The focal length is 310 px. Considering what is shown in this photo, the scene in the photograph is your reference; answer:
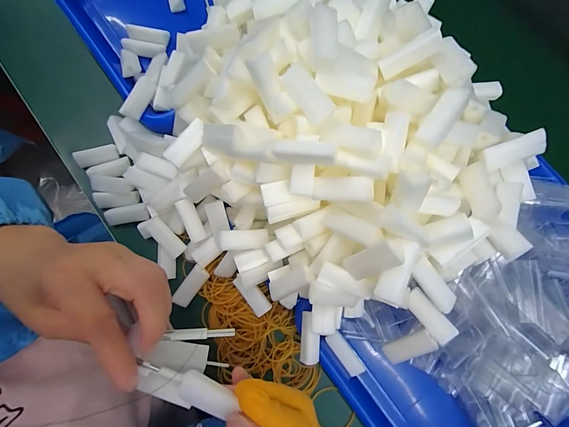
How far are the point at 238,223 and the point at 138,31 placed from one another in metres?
0.27

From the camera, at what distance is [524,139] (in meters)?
0.25

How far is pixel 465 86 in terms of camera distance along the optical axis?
8.92 inches

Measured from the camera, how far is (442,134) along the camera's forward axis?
0.759 feet

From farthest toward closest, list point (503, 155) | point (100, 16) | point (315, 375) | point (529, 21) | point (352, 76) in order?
point (529, 21) > point (100, 16) > point (315, 375) > point (503, 155) > point (352, 76)

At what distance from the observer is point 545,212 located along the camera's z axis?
331mm

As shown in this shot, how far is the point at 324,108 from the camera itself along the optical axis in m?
0.23

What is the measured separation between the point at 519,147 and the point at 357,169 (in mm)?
144

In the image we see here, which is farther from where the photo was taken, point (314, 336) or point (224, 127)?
point (314, 336)

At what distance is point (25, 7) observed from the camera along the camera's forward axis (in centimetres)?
53.9

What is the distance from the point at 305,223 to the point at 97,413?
0.739 feet

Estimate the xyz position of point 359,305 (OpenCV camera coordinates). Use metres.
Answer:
(0.072, 0.088, 0.293)

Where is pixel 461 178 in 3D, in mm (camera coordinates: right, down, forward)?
(152, -30, 264)

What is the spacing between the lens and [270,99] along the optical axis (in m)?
0.23

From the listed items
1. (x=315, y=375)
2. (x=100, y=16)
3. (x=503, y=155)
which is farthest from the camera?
(x=100, y=16)

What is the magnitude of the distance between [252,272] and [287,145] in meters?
0.13

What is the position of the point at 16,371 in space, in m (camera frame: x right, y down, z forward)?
(-0.188, 0.111, 0.216)

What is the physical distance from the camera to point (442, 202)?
23.1cm

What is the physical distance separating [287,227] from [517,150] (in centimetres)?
20.1

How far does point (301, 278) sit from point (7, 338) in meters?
0.22

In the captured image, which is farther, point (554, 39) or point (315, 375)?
point (554, 39)

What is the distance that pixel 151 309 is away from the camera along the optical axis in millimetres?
196

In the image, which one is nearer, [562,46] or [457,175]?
[457,175]
